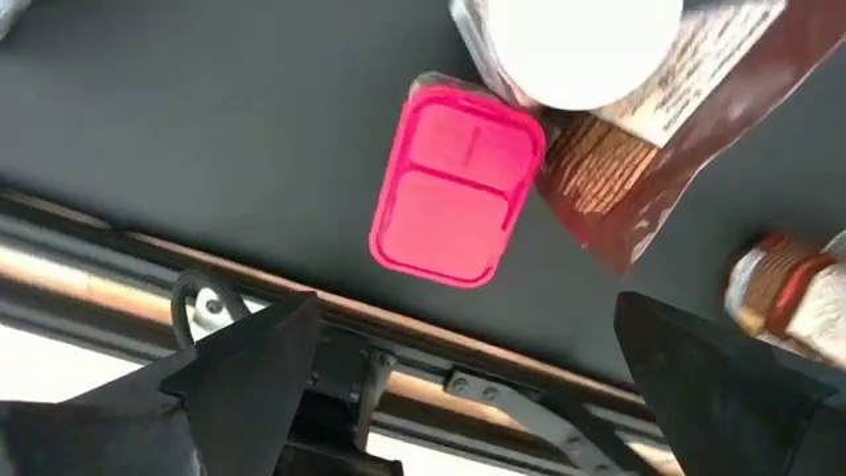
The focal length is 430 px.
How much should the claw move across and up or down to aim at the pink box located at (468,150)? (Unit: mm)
right: 3 mm, up: 36 mm
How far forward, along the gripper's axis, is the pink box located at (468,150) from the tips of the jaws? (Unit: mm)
44 mm
